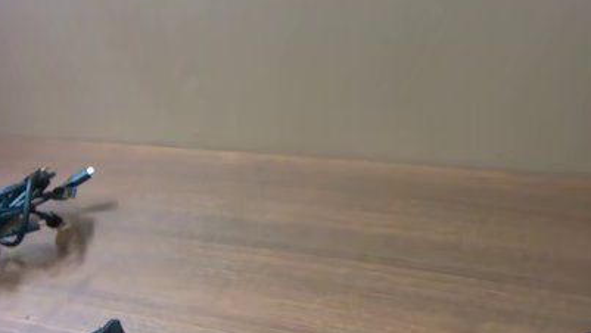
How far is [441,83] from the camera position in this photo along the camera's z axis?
579mm

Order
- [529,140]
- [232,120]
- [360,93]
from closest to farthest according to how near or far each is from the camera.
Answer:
[529,140], [360,93], [232,120]

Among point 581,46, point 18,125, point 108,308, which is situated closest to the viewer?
point 108,308

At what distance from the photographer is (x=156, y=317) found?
1.313 feet

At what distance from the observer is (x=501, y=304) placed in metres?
0.36

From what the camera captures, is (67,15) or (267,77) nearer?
(267,77)

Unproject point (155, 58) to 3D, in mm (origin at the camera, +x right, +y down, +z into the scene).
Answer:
(-198, -156, 724)

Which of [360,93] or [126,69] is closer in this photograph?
[360,93]

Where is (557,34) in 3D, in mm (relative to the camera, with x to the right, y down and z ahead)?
(296, -150, 507)

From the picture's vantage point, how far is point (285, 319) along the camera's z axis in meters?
0.38

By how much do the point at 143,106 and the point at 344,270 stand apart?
471 mm

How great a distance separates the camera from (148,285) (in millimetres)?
443

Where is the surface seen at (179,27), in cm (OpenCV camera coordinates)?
(-15.7, -19.2, 68.9)

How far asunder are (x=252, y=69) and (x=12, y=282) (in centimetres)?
37.1

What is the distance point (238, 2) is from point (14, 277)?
0.40m

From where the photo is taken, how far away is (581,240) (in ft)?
1.40

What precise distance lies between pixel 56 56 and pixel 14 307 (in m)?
0.48

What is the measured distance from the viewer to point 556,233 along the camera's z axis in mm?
442

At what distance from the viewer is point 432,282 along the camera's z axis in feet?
1.31

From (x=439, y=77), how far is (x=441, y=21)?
0.07 m

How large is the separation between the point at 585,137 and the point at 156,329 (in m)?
0.51

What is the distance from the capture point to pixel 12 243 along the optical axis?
529 mm
